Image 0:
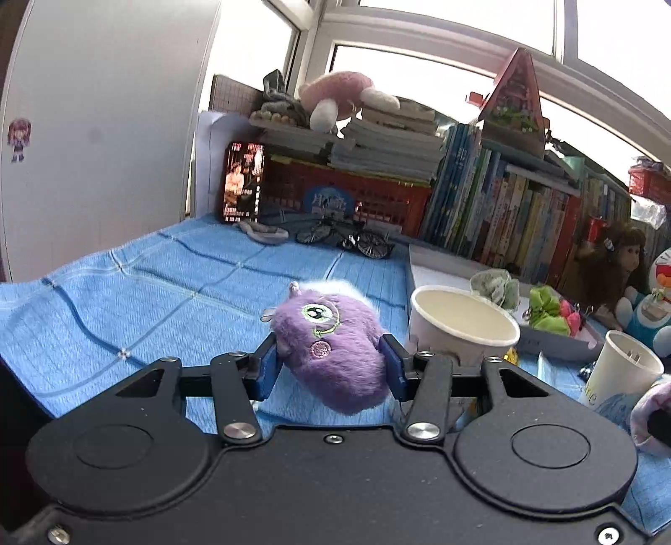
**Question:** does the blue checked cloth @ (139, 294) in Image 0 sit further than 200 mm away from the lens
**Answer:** yep

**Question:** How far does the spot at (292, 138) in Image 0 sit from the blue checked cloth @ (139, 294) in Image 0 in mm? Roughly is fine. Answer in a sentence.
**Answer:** The direct distance between the blue checked cloth @ (139, 294) in Image 0 and the spot at (292, 138) in Image 0 works out to 455 mm.

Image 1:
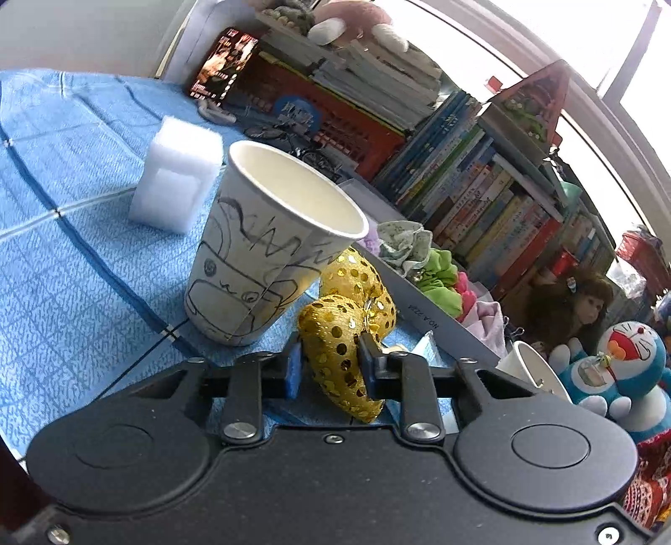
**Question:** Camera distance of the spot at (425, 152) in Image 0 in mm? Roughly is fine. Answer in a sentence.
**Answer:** The spot at (425, 152) in Image 0 sits 557 mm from the camera.

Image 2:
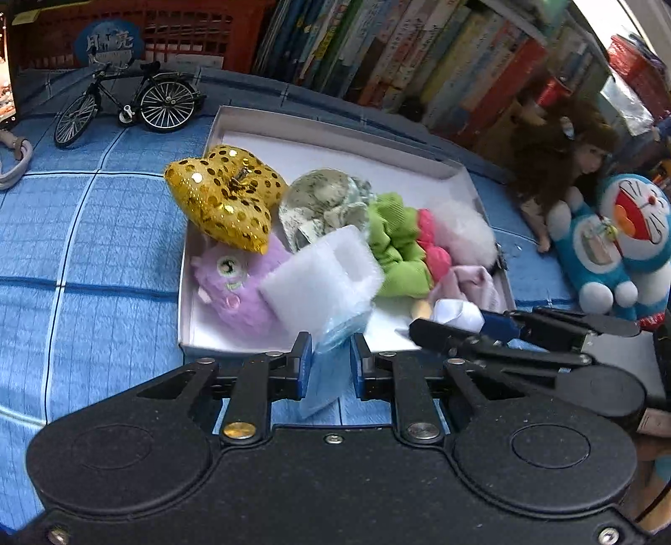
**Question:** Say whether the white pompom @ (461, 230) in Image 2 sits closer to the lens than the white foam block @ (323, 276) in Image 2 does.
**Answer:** nope

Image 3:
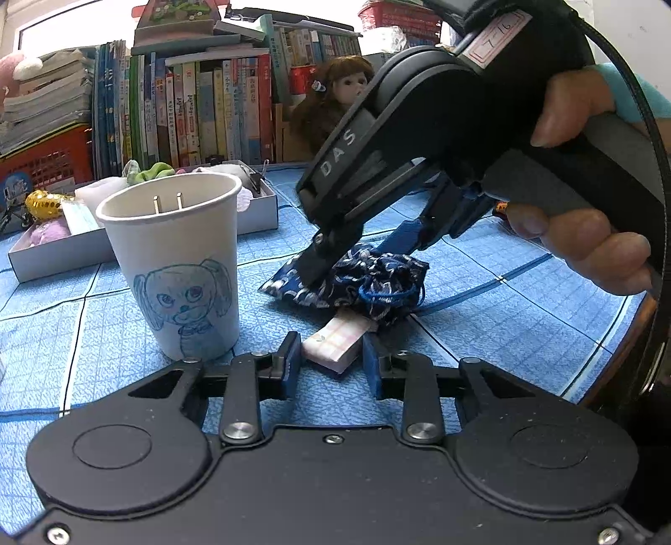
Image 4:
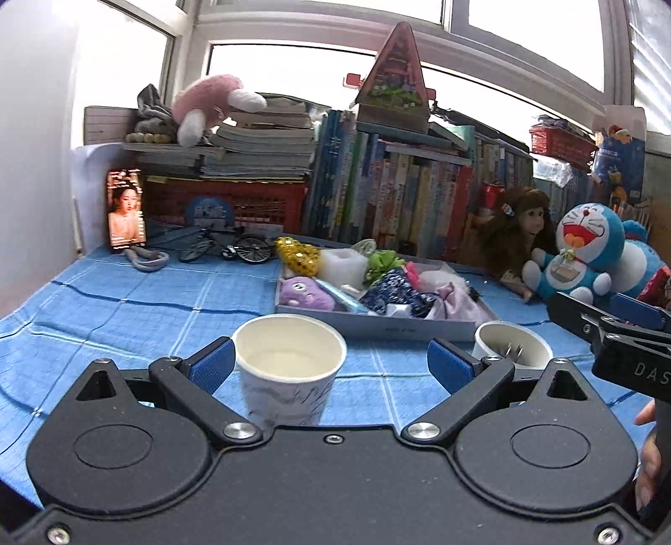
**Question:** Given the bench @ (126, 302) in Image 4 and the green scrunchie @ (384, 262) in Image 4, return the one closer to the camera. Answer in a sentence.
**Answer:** Of the green scrunchie @ (384, 262) in Image 4 and the bench @ (126, 302) in Image 4, the one nearer the lens is the bench.

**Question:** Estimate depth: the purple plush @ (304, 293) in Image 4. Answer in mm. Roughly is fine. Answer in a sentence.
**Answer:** In camera coordinates, the purple plush @ (304, 293) in Image 4 has a depth of 391 mm.

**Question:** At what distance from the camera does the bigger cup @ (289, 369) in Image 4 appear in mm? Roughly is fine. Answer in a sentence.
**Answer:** The depth of the bigger cup @ (289, 369) in Image 4 is 240 mm.

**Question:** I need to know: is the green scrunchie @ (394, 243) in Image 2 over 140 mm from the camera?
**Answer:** yep

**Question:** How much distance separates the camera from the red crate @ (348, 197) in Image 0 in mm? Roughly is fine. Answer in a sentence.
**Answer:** Looking through the camera, the red crate @ (348, 197) in Image 0 is about 622 mm away.

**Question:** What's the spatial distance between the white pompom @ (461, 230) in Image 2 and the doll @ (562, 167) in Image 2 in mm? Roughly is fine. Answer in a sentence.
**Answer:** The white pompom @ (461, 230) in Image 2 and the doll @ (562, 167) in Image 2 sit about 274 mm from each other.

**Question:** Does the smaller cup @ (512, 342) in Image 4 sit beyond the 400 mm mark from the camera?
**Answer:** nope

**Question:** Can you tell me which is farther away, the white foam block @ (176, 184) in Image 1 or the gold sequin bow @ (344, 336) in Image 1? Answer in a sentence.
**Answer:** Comparing the white foam block @ (176, 184) in Image 1 with the gold sequin bow @ (344, 336) in Image 1, the object at greater depth is the white foam block.

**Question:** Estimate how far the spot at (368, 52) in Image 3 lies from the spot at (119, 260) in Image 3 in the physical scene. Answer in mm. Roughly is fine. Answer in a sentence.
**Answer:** A straight line from the spot at (119, 260) in Image 3 to the spot at (368, 52) in Image 3 would be 707 mm long.

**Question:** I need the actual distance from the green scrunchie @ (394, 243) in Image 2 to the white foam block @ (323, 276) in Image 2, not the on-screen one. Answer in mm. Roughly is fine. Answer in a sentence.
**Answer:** Measured in 3D, the distance from the green scrunchie @ (394, 243) in Image 2 to the white foam block @ (323, 276) in Image 2 is 102 mm.

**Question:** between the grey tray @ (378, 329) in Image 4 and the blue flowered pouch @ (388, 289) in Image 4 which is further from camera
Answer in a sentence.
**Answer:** In terms of distance to the camera, between the grey tray @ (378, 329) in Image 4 and the blue flowered pouch @ (388, 289) in Image 4 the larger belongs to the blue flowered pouch.

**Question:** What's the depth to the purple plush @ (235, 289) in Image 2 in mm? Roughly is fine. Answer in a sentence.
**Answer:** The camera sees the purple plush @ (235, 289) in Image 2 at a depth of 192 mm.

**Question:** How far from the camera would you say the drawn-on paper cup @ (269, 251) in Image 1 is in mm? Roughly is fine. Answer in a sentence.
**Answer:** The range from the camera to the drawn-on paper cup @ (269, 251) in Image 1 is 126 mm.

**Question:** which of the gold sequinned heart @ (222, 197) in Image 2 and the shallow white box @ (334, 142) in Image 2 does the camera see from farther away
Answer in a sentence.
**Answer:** In terms of distance to the camera, between the gold sequinned heart @ (222, 197) in Image 2 and the shallow white box @ (334, 142) in Image 2 the larger belongs to the shallow white box.

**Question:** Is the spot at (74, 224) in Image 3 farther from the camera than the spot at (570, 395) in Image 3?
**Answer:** yep

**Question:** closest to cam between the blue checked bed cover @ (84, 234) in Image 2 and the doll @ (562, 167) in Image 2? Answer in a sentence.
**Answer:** Of the blue checked bed cover @ (84, 234) in Image 2 and the doll @ (562, 167) in Image 2, the camera is closer to the blue checked bed cover.

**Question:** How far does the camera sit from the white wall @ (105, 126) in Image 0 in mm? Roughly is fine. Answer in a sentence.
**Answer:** The camera sees the white wall @ (105, 126) in Image 0 at a depth of 269 mm.

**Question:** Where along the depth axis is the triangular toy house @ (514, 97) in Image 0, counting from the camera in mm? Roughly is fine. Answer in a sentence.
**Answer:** The distance between the lens and the triangular toy house @ (514, 97) in Image 0 is 588 mm.

